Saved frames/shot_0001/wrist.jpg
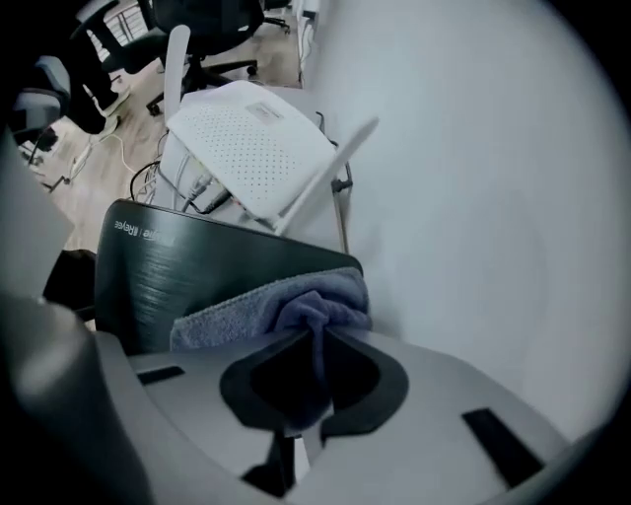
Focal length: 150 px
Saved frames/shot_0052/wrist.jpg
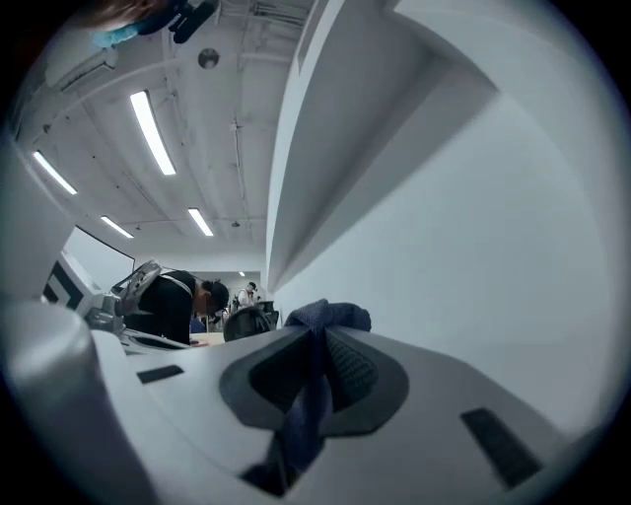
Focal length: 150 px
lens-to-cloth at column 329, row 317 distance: 10.7 cm
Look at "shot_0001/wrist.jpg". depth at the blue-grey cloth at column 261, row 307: 11.0 cm
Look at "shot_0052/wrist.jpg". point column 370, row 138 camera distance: 26.8 cm
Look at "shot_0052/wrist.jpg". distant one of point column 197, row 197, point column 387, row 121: point column 197, row 197
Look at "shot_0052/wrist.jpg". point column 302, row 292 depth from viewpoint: 83.5 cm
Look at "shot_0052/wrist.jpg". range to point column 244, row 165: 183.3 cm
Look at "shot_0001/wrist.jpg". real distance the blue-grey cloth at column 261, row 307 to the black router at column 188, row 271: 6.2 cm
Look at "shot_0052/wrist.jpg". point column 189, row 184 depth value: 207.4 cm
